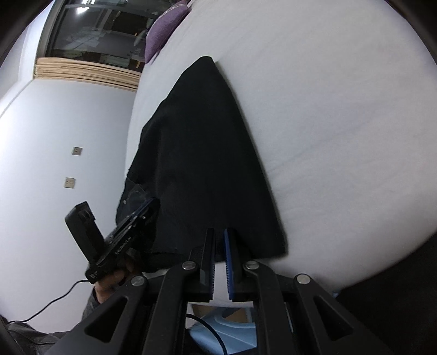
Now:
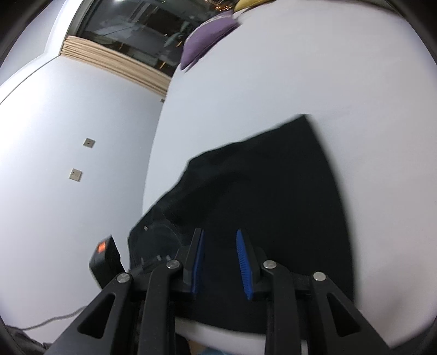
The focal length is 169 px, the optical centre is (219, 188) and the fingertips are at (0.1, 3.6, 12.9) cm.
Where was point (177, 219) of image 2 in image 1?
[139, 179]
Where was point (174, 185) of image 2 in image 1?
[136, 151]
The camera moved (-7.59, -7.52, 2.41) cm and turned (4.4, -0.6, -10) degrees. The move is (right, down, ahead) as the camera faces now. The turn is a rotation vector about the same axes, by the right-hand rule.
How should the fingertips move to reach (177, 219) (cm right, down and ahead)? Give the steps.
In image 1: (139, 179)
Lens distortion: too large to triangulate
Estimated depth: about 25.4 cm
Right of the camera: about -6.4 cm
Down from the camera: about 4.9 cm
Offset = (right, down, depth) - fingertips = (-6.4, 4.9, 25.4) - (0.1, 3.6, 12.9) = (-6.5, 1.3, 12.5) cm
Would the fingertips close on that exact spot? no
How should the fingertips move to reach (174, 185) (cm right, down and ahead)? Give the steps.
In image 1: (136, 151)
Lens distortion: too large to triangulate
Estimated depth: about 30.2 cm
Right of the camera: about -8.2 cm
Down from the camera: about -0.5 cm
Offset = (right, down, depth) - fingertips = (-8.2, -0.5, 30.2) - (0.1, 3.6, 12.9) = (-8.3, -4.1, 17.3) cm
Would the fingertips close on that exact spot? no
